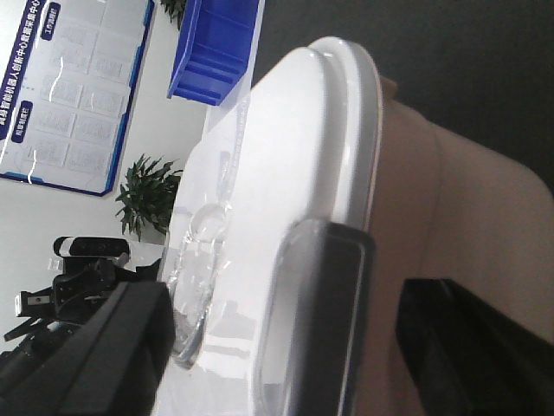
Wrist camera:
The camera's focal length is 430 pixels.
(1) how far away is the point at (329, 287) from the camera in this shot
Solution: 4.2 inches
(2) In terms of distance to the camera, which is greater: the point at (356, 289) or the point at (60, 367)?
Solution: The point at (356, 289)
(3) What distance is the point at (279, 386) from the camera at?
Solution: 4.1 inches
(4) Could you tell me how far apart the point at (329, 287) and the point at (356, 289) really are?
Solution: 0.3 inches
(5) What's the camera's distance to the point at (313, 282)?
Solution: 4.2 inches
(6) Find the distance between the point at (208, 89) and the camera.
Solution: 45.1 inches
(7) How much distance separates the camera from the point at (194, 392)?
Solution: 7.0 inches
